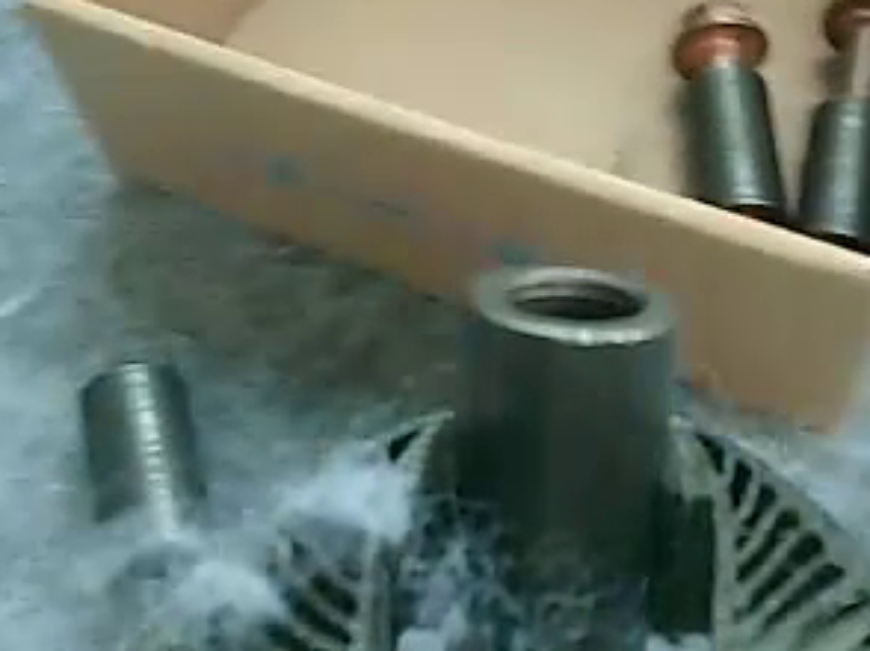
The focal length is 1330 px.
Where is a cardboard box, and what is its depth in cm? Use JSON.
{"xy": [365, 13], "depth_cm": 29.7}
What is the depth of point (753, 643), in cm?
9.6
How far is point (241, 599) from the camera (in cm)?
9.6
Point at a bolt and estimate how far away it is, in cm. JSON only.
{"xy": [720, 48], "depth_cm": 27.1}
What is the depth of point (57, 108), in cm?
28.4
